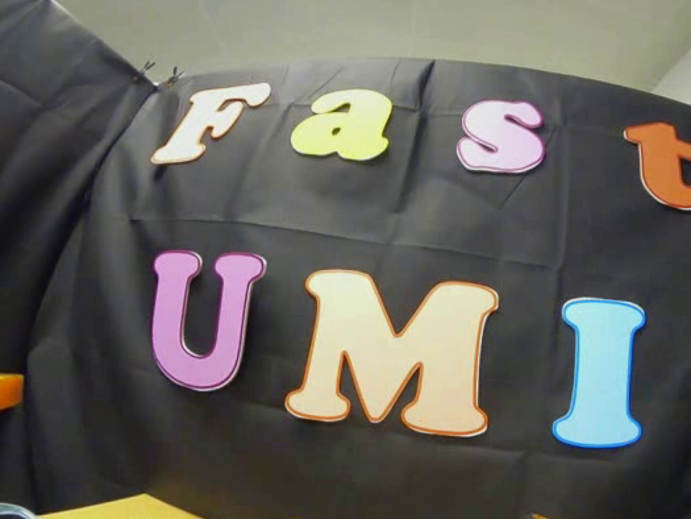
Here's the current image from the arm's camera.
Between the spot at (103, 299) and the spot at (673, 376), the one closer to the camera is the spot at (673, 376).
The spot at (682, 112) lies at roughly 34 inches from the camera.
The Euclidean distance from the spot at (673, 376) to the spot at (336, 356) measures 27 inches.
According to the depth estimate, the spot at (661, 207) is 30 inches from the camera.
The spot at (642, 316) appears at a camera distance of 27 inches.
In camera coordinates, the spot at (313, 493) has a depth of 27 inches.
